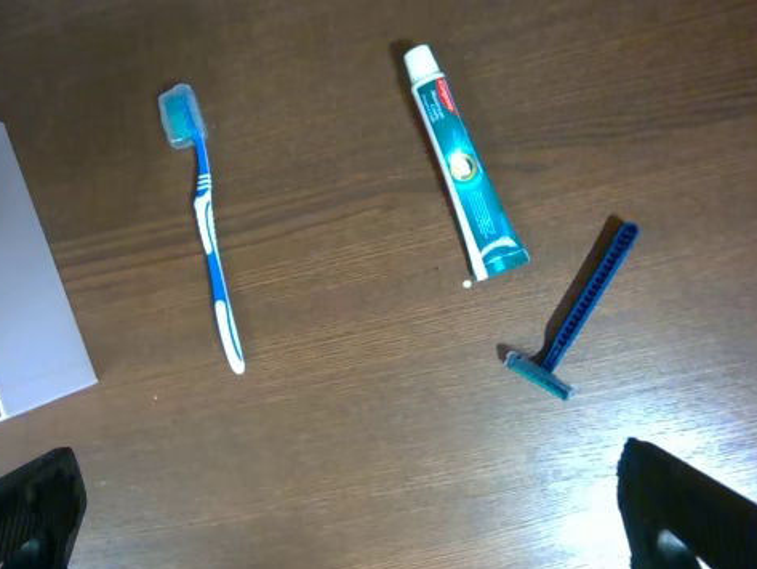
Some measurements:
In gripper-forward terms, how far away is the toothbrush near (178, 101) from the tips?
Around 28.2 cm to go.
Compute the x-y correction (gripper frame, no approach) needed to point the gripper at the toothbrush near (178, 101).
Shift 10.1 cm to the left and 4.1 cm up.
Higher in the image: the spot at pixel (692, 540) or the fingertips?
The fingertips are higher in the image.
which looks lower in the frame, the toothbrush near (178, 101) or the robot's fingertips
In the frame, the robot's fingertips appear lower than the toothbrush near (178, 101).
